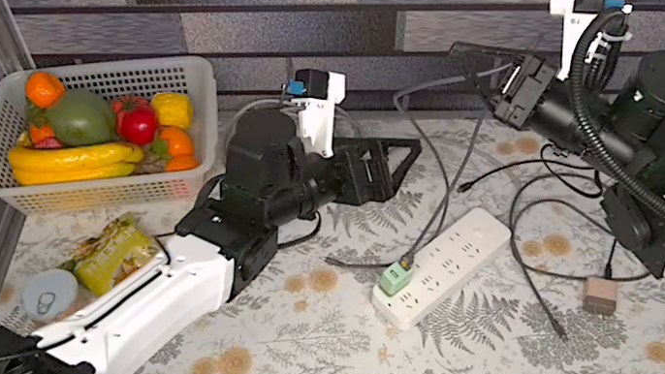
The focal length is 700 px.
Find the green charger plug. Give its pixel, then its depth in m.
(393, 279), 0.941 m
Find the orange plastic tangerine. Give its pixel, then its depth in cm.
(44, 89), 110.9 cm
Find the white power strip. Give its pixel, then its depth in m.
(481, 233), 1.055 m
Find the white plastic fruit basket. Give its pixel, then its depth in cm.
(64, 136), 107.6 cm
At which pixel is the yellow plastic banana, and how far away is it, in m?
(32, 163), 1.038 m
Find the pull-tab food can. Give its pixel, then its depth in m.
(48, 295), 0.940 m
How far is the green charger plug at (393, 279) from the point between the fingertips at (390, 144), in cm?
21.3
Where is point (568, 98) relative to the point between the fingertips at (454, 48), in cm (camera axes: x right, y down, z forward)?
9.2, 5.4, -5.6
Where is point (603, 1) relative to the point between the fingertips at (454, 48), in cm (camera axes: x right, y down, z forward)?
12.1, -3.0, -5.9
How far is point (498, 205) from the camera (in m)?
1.113
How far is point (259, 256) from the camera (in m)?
0.652
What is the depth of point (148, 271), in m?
0.574
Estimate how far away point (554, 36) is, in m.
1.159
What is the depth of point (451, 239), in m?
1.038
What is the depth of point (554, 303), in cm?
100.2
